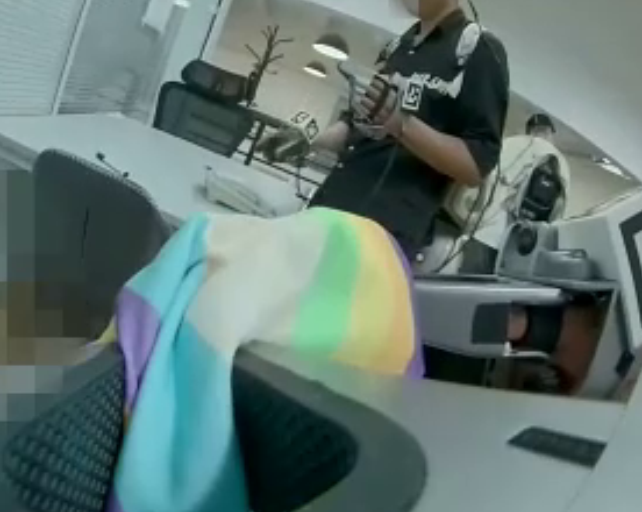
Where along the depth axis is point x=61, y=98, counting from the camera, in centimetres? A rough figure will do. about 92 cm
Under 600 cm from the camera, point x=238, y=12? yes
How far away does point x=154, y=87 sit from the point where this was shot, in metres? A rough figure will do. about 1.77 m
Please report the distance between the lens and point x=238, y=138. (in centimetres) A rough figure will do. about 163 cm
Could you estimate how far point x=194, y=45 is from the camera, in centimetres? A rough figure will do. about 222 cm
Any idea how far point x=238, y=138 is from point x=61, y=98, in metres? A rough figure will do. about 0.88 m
